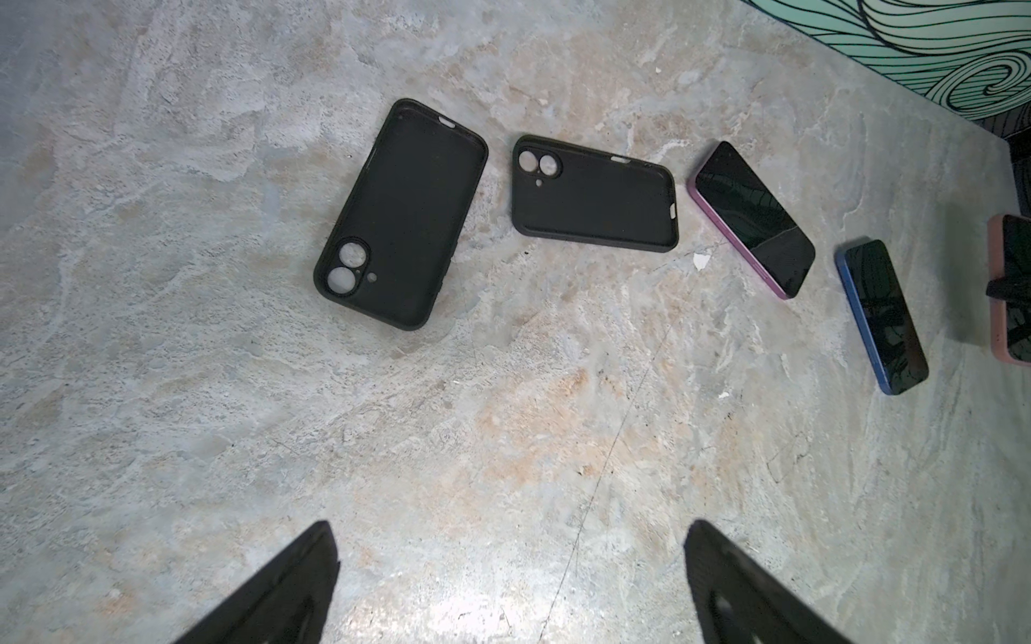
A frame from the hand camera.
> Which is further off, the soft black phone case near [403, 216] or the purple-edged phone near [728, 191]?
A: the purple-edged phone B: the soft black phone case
A
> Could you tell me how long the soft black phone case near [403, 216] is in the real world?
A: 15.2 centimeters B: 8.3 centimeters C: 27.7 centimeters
A
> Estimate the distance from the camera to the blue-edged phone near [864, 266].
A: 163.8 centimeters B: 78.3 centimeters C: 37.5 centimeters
C
